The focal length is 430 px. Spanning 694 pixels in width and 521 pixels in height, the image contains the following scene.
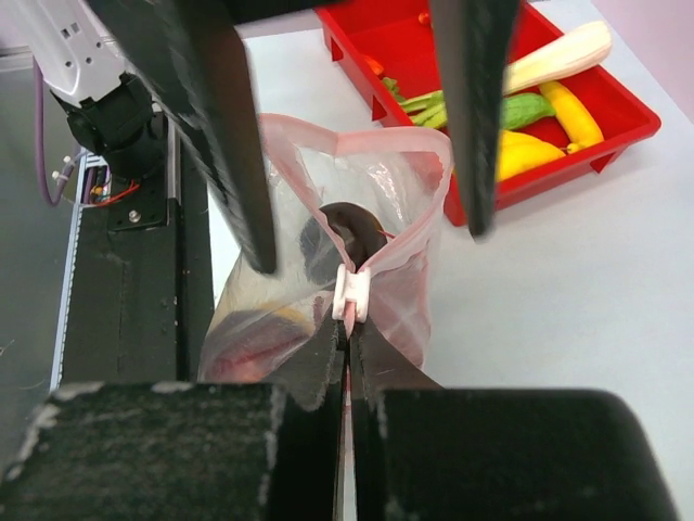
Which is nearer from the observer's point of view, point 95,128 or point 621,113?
point 95,128

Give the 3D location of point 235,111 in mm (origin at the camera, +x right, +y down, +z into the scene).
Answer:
(-31, -41, 114)

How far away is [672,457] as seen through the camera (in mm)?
398

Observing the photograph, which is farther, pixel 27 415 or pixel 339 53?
pixel 339 53

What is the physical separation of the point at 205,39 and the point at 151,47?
16 mm

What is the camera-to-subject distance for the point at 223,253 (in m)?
0.513

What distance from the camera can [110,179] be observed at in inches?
22.22

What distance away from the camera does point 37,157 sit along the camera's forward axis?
568 millimetres

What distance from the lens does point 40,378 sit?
438 millimetres

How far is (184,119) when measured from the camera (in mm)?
97

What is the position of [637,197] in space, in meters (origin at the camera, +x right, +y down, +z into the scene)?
(0.370, -0.086, 0.545)

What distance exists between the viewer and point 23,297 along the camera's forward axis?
1.585 feet

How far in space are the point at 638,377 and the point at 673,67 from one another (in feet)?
1.551

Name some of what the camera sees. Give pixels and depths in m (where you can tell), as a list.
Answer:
- white slider (352, 293): 0.131 m
- dark round fruit (345, 230)

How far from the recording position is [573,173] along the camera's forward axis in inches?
21.07

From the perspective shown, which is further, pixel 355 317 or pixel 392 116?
pixel 392 116

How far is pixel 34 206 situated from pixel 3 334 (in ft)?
0.581

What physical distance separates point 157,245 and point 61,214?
0.146 metres
